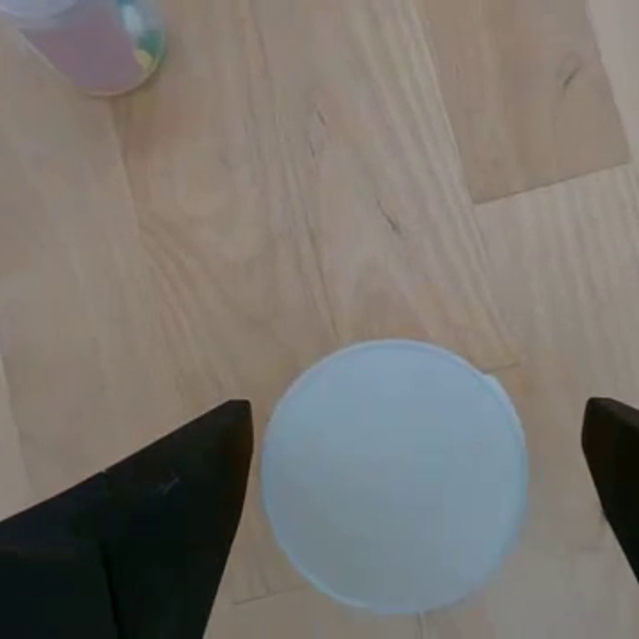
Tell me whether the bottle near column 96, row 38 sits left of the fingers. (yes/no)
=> yes
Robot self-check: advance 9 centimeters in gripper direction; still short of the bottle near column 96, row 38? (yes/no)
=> no
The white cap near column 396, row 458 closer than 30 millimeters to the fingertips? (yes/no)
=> yes
